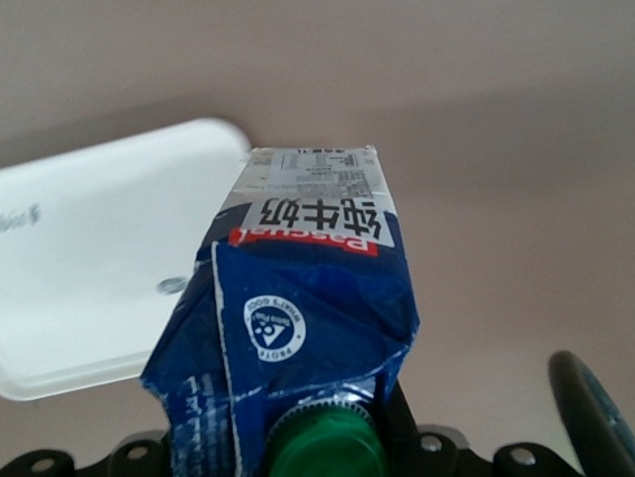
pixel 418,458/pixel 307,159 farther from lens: pixel 307,159
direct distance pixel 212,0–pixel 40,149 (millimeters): 186
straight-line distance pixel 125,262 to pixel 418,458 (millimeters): 392
